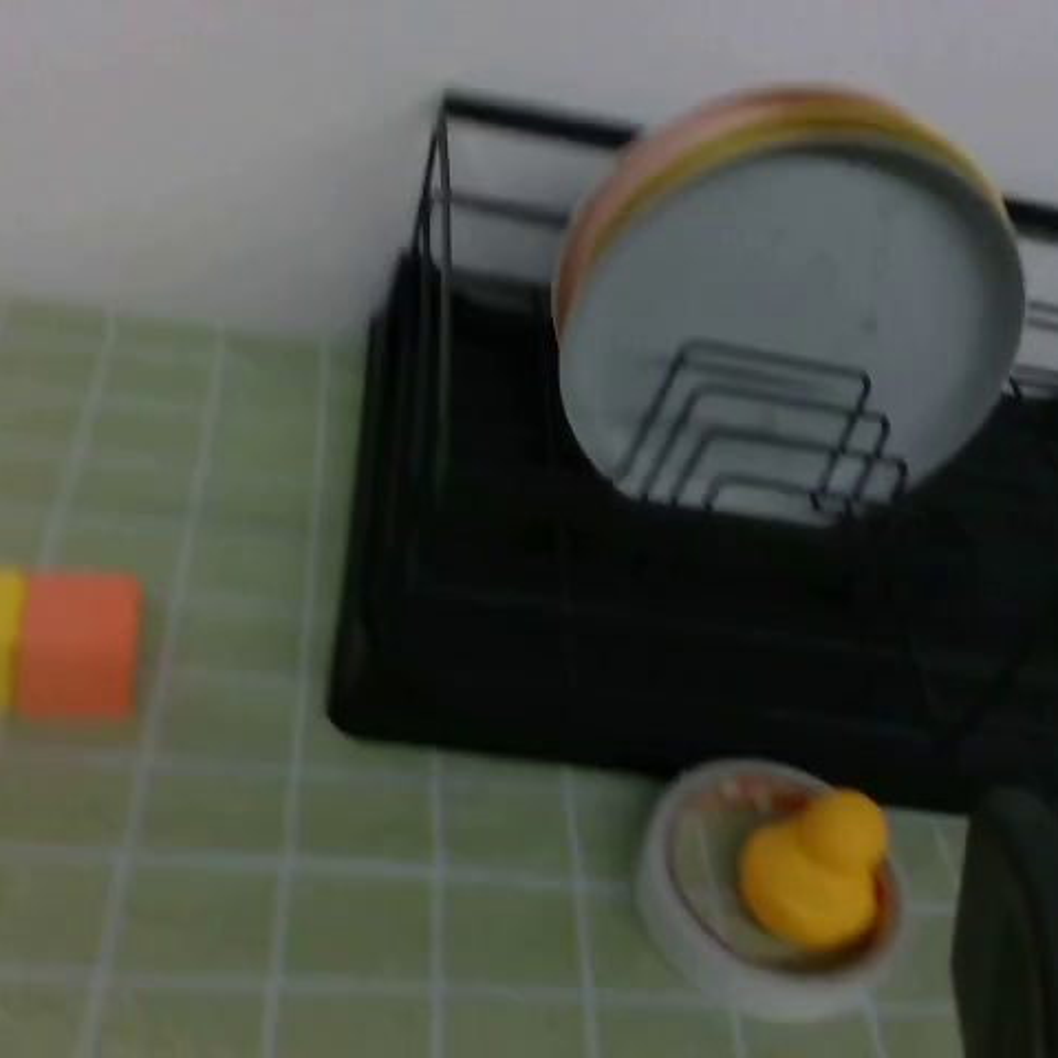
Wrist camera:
Looking at the picture, what's the actual width of the yellow duck at (814,869) (centimetres)? Return JSON.
=> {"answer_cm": 5.0}
the grey plate at (792,331) or the yellow duck at (814,869) nearer to camera
Return JSON.
=> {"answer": "yellow duck"}
need distance the grey plate at (792,331) to the yellow duck at (814,869)
In centimetres, please. Return JSON.
=> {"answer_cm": 22.4}
